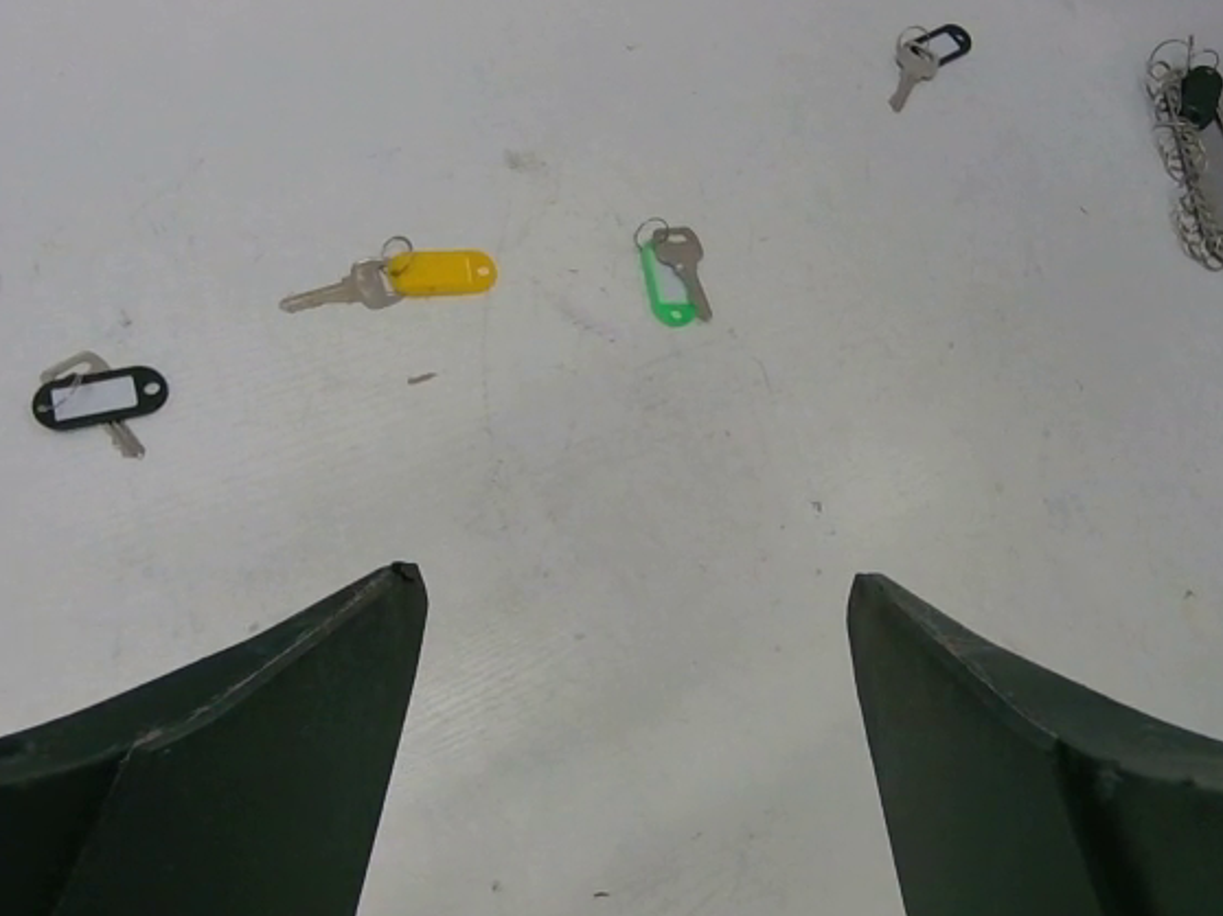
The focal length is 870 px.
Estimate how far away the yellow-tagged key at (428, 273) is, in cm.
38.8
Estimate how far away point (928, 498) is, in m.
0.403
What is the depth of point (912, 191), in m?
0.467
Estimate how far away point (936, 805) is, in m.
0.101
